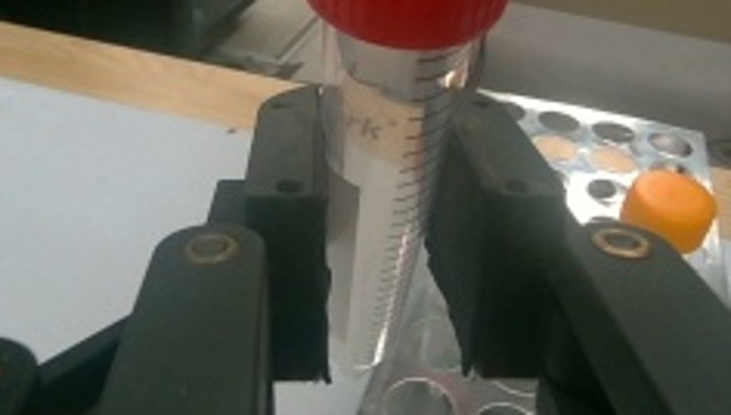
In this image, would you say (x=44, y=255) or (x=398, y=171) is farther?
(x=44, y=255)

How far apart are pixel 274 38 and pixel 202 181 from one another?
5.554 ft

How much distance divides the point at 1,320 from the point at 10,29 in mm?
337

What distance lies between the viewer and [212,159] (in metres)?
0.382

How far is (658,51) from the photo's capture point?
2.078 m

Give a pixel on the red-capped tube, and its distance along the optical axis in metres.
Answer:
(401, 75), 0.071 metres

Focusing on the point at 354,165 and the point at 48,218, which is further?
the point at 48,218

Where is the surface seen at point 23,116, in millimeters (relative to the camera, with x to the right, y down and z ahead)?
(-212, -56, 401)

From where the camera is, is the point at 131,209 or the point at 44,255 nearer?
the point at 44,255

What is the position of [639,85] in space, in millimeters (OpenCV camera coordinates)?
(767, -346, 1910)

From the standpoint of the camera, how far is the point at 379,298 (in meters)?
0.102

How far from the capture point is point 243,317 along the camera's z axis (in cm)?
6.2

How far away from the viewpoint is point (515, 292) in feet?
0.269

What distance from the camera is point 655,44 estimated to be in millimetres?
2116

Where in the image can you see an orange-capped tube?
[667, 212]

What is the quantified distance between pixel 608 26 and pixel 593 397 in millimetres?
2343

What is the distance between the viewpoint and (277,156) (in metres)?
0.083

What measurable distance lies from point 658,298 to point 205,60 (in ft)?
6.176

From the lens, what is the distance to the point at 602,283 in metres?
0.068
